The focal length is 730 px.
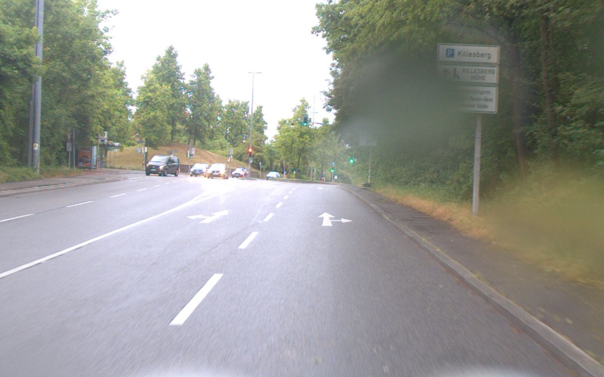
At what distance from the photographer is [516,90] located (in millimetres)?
19562

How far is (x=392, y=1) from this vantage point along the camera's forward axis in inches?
701

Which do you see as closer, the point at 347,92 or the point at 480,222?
the point at 480,222

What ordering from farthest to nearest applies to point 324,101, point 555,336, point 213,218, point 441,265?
point 324,101
point 213,218
point 441,265
point 555,336

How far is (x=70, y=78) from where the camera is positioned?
42.1 m

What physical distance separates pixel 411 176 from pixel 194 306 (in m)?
26.2

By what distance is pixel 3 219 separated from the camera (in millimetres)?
17460

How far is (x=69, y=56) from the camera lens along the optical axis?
43349 millimetres

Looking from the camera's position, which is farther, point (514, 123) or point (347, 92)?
point (347, 92)

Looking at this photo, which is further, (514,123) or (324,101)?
(324,101)

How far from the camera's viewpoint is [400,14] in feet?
63.4

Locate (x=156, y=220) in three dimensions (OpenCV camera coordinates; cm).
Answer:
(-359, 75, 1827)

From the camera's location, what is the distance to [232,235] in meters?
15.0

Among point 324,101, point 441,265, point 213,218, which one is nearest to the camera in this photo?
point 441,265

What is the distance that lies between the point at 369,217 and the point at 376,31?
202 inches

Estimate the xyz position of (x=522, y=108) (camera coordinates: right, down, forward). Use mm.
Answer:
(6028, -2089, 19695)

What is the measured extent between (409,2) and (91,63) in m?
30.4

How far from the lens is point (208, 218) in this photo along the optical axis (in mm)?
19392

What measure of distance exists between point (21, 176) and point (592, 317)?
113ft

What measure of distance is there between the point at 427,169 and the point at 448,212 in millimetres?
14988

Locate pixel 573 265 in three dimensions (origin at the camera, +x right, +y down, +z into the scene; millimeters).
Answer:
(3455, 934, 9197)

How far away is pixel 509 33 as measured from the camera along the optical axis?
62.1 ft

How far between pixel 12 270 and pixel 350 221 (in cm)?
1064
